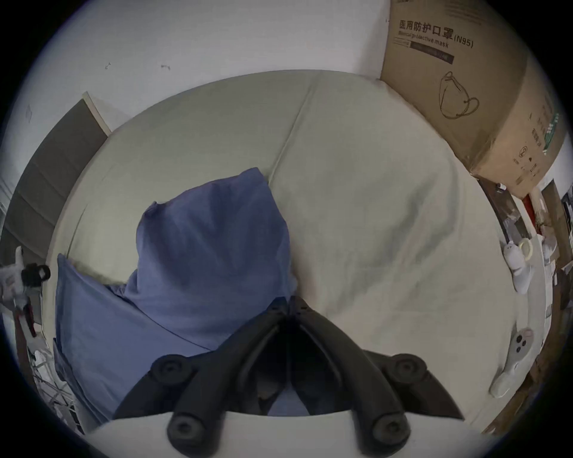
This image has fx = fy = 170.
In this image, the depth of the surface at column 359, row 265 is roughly 140 millimetres.
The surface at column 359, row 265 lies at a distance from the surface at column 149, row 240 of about 223 millimetres.
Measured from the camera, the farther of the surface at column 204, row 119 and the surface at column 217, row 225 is the surface at column 204, row 119.
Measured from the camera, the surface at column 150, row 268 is 143 millimetres away.
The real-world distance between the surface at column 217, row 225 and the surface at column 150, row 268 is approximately 94 millimetres.
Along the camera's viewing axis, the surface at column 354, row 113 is 262 millimetres out.
